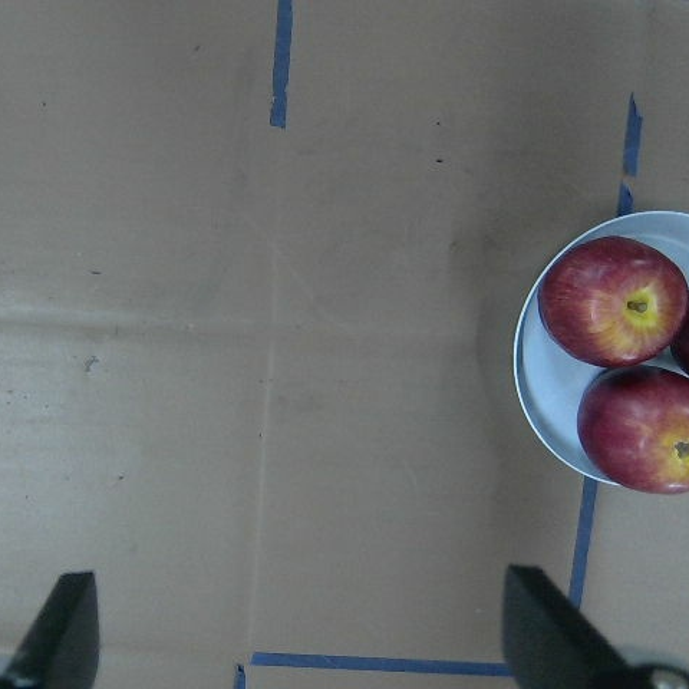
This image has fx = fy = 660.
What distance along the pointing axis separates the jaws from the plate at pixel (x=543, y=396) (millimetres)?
296 mm
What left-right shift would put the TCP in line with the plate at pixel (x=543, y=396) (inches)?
7 in to the right
